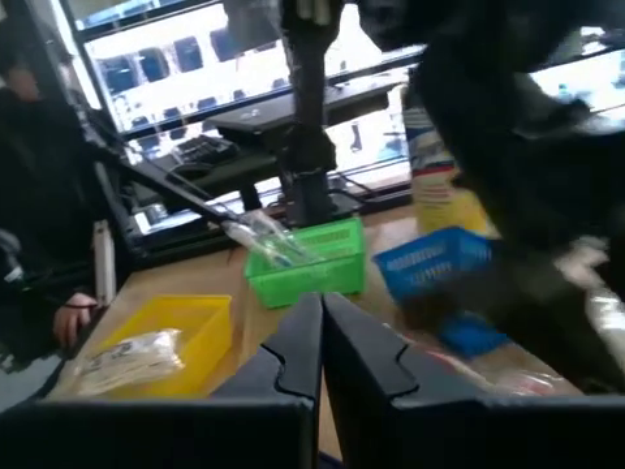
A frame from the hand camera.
Report the depth value at the person seen at x=24, y=210.
A. 814 mm B. 549 mm
A
is the surface at x=509, y=202 nearer to camera compared to the surface at x=186, y=37
A. Yes B. No
A
Which is the far one, the surface at x=110, y=269 or the surface at x=525, y=18?
A. the surface at x=110, y=269 B. the surface at x=525, y=18
A
If I drew a straight line from the person seen at x=24, y=210 to the surface at x=245, y=136, how long would it be?
A. 879 mm B. 1337 mm C. 578 mm
C
